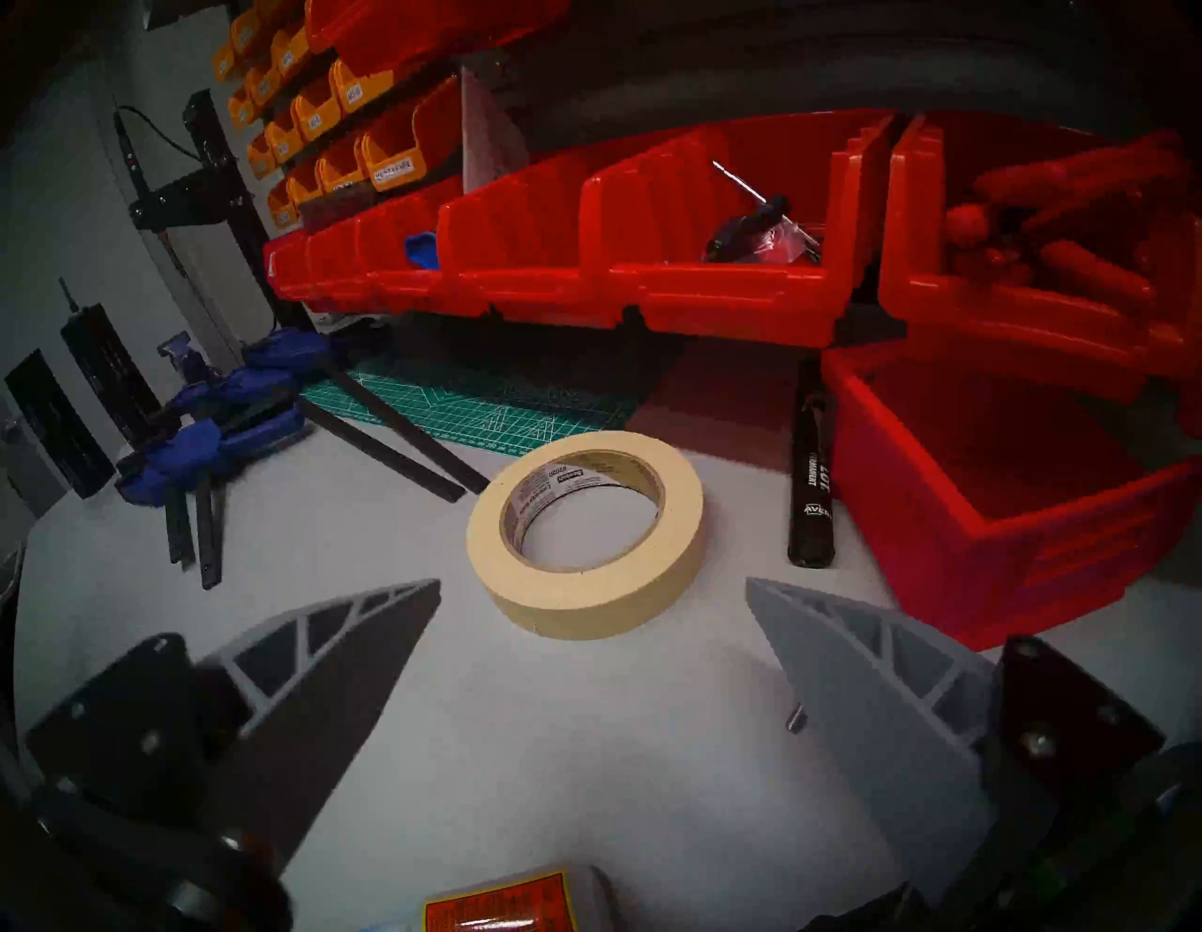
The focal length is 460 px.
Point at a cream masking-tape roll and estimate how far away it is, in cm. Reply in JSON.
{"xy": [603, 600], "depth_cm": 17.6}
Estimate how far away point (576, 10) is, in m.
0.275
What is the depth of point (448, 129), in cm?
36.2
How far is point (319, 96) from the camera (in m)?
0.404
